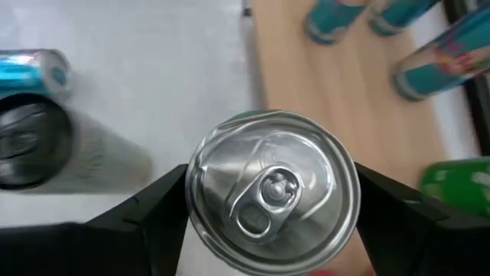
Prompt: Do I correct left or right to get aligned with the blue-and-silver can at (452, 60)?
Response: Right

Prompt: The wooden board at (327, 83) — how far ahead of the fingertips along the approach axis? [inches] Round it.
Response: About 7 inches

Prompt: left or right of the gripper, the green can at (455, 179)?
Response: Right

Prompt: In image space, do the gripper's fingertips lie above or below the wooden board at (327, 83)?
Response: Below

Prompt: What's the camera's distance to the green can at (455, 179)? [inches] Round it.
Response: About 9 inches

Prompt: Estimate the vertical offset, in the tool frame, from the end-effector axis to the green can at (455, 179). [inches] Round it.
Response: Down: 2 inches

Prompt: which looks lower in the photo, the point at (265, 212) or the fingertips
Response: The point at (265, 212)

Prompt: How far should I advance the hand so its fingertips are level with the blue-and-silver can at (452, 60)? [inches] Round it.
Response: About 5 inches

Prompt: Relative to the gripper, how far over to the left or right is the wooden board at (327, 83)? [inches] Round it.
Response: Right: 3 inches

